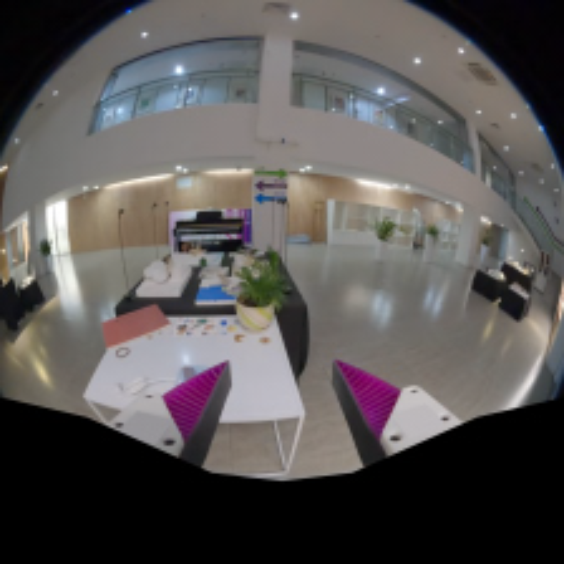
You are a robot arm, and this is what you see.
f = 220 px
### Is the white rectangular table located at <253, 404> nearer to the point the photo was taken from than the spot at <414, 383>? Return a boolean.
True

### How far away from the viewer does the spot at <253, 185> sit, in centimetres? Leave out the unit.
366.4

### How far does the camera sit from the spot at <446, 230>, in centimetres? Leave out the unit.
648.4

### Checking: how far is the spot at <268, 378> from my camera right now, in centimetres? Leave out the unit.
72.3

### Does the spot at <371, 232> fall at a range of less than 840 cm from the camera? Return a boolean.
True

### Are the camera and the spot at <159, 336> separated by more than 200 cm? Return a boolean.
False

